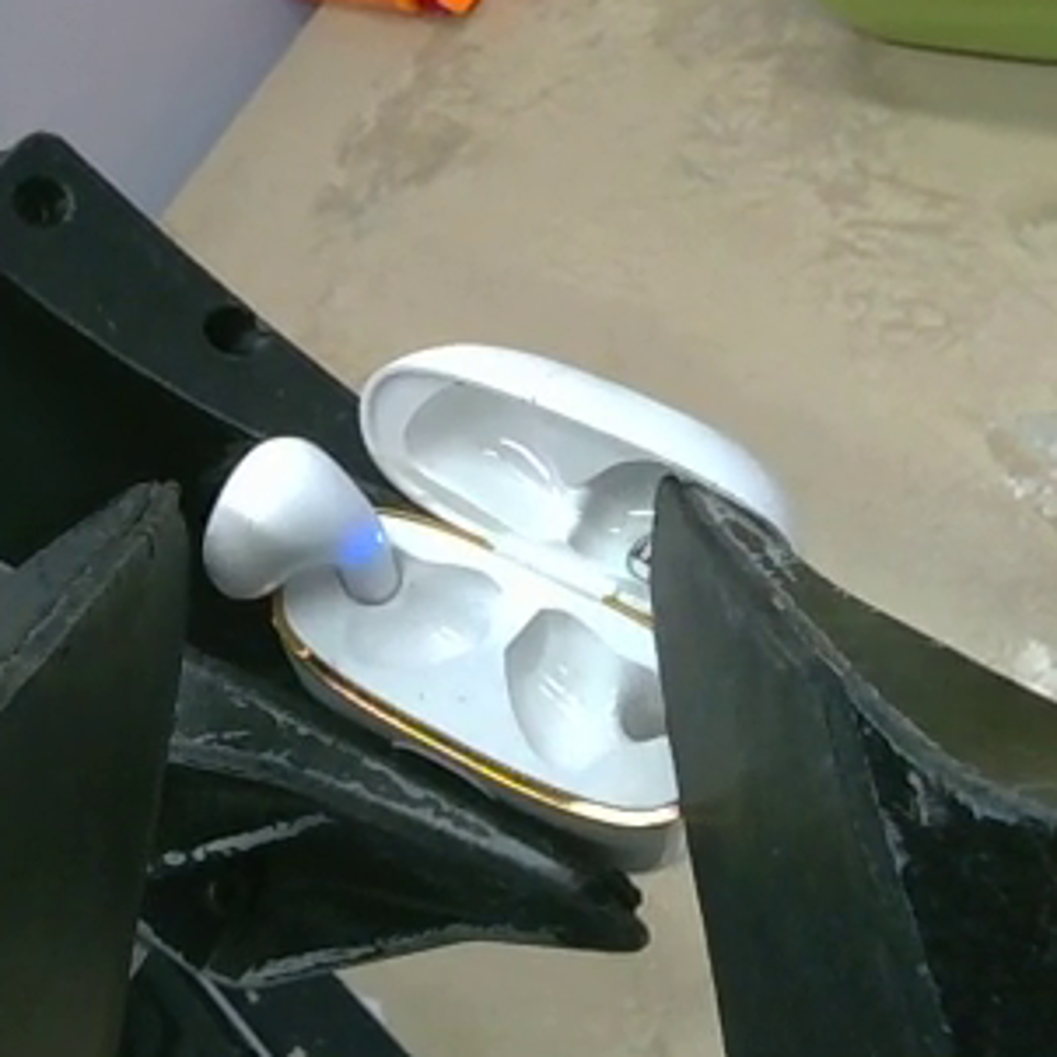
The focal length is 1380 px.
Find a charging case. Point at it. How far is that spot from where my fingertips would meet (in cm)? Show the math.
Where the fingertips would meet: at (413, 512), depth ≈ 14.9 cm
Charging case: at (505, 659), depth ≈ 14.9 cm
Forward = object depth - fingertip depth = 14.9 - 14.9 = 0.0 cm
Right of the fingertips ≈ 1.0 cm
Down from the fingertips ≈ 1.6 cm
Straight-line distance = sqrt(forward^2 + right^2 + down^2) = sqrt(0.0^2 + 1.0^2 + 1.6^2) = 1.9 cm
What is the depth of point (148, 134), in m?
0.806
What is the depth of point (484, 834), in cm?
14.6
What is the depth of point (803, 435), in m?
0.473
